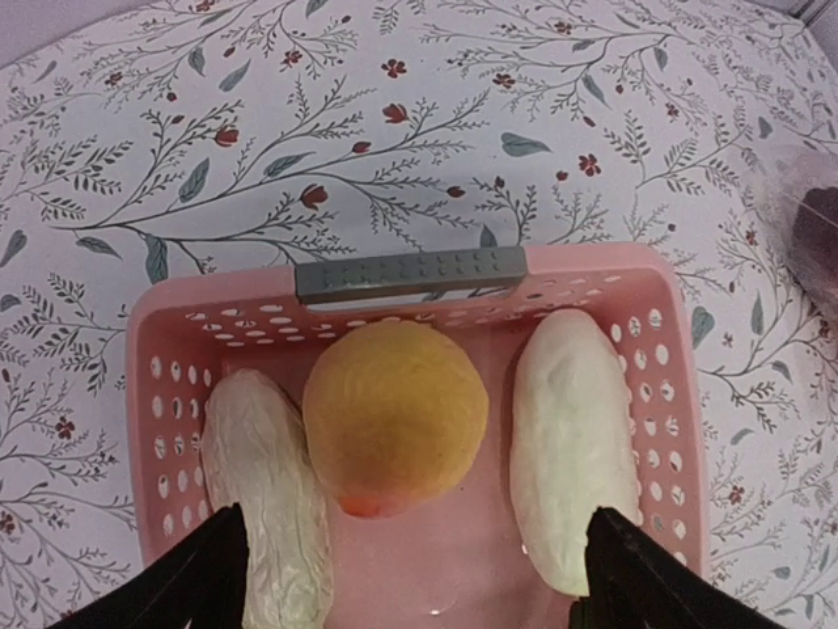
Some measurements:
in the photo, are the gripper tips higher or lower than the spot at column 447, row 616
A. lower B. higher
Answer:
B
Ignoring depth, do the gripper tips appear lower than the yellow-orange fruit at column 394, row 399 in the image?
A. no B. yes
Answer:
B
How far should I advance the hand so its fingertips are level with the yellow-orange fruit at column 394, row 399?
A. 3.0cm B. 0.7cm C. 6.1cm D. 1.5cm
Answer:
C
